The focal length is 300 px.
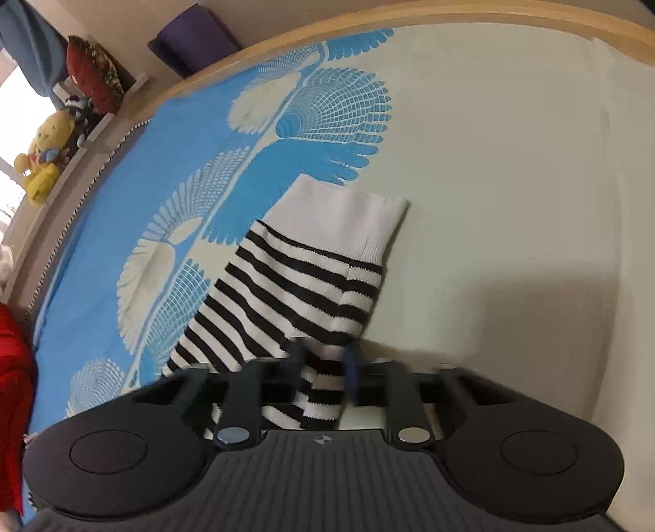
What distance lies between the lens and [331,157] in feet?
0.788

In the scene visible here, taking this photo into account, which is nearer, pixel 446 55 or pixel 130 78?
pixel 446 55

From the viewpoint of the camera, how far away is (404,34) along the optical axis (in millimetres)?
270

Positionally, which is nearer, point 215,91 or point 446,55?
point 446,55

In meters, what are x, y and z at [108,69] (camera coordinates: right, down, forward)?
(-0.787, -0.750, 0.706)

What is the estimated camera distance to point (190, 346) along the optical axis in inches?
7.57

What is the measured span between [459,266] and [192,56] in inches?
40.98

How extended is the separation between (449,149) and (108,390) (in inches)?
16.02

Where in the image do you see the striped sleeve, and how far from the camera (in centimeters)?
[295,295], 16.8 centimeters

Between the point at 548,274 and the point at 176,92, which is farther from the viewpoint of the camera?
the point at 176,92

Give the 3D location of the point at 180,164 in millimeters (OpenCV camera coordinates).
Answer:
(-217, -167, 403)

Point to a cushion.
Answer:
(94, 77)

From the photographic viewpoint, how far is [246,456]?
5.0 centimetres

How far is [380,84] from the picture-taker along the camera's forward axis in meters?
0.253

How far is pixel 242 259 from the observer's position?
0.193 m

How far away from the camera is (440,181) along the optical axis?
0.180 m

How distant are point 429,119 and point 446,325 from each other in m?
0.161

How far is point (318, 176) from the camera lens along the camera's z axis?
0.779ft
